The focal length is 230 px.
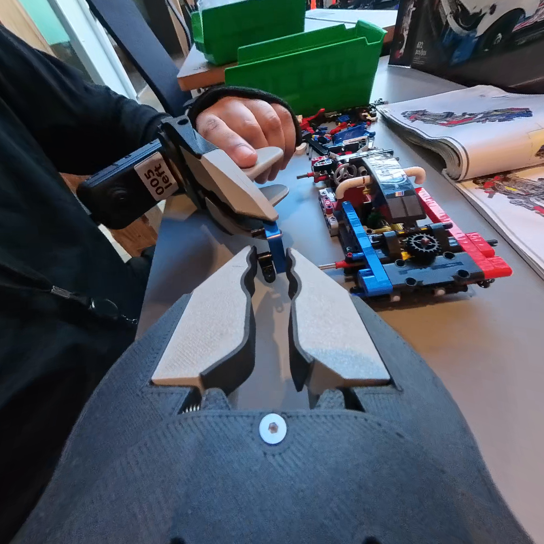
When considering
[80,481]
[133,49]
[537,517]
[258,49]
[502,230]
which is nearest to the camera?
[80,481]

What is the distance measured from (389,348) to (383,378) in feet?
0.039

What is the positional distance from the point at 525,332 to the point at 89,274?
15.74 inches

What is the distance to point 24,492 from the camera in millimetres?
185

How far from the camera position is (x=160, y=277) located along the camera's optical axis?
0.260m

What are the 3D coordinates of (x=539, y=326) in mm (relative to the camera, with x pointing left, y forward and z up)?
(-191, 163, -39)

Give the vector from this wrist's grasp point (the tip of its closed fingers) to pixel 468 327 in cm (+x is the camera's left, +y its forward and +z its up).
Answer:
(-14.7, 1.8, -5.5)

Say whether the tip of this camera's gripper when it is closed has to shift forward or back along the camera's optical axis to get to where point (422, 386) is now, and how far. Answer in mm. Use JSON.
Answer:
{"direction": "back", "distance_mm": 90}

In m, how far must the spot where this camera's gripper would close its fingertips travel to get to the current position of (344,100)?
0.462

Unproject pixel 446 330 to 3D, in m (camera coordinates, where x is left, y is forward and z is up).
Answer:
(-0.132, 0.172, -0.044)

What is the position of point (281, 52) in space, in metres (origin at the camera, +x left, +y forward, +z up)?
(-0.023, 0.538, 0.518)

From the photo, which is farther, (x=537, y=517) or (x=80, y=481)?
(x=537, y=517)

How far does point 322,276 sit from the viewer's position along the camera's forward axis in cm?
10.7

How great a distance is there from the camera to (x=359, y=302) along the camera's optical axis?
0.092 m

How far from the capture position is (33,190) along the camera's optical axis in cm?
22.7

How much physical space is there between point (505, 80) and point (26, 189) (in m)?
0.717

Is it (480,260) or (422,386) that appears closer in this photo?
(422,386)

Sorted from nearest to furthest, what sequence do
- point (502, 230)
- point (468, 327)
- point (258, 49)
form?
1. point (468, 327)
2. point (502, 230)
3. point (258, 49)

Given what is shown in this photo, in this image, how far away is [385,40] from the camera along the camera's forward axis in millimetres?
645

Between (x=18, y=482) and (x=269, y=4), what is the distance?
933mm

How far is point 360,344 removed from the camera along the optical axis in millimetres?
74

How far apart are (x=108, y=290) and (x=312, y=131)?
412mm

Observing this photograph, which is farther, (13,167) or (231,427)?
(13,167)

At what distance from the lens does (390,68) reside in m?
0.578

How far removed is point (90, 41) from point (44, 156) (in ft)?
16.418

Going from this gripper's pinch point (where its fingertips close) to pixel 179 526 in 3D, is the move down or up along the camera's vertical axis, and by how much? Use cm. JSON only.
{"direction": "down", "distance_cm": 5.6}

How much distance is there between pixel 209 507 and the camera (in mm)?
40
